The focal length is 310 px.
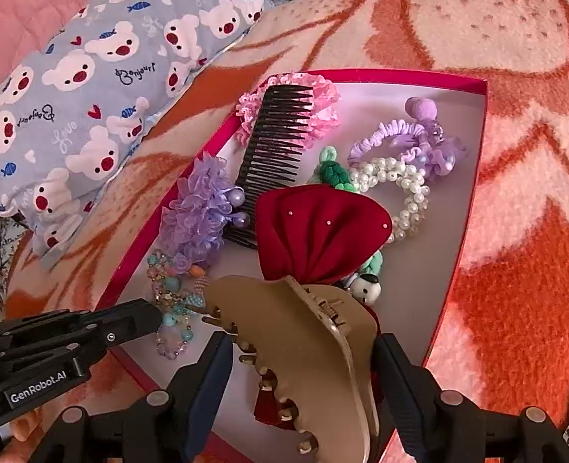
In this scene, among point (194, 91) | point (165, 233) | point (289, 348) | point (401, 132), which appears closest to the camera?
point (289, 348)

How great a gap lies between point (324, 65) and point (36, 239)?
1.427ft

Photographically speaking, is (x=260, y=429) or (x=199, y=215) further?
(x=199, y=215)

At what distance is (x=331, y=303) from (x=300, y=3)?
45.8 cm

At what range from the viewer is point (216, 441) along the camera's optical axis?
0.12 m

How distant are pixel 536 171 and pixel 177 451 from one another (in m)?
0.24

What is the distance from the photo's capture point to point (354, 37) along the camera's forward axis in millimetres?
301

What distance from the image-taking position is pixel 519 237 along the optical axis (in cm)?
14.0

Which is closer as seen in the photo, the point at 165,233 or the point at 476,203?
the point at 476,203

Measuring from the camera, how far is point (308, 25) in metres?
0.35

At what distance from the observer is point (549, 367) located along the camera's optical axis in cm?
10.1

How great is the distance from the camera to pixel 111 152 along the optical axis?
1.174 feet

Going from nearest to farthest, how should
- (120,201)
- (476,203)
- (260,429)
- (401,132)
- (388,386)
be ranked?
(388,386), (260,429), (476,203), (401,132), (120,201)

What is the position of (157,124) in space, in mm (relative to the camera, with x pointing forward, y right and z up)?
(413, -189, 162)

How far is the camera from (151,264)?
0.20 m

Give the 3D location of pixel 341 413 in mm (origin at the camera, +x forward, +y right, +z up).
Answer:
(95, 20, -65)

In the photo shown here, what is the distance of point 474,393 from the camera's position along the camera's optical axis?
0.11 m

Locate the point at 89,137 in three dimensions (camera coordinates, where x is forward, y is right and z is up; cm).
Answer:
(32.3, -24.8, 12.4)

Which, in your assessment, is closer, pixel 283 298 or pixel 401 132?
pixel 283 298

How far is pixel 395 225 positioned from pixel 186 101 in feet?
1.23

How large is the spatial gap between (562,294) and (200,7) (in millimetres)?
535

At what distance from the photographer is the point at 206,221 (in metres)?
0.19
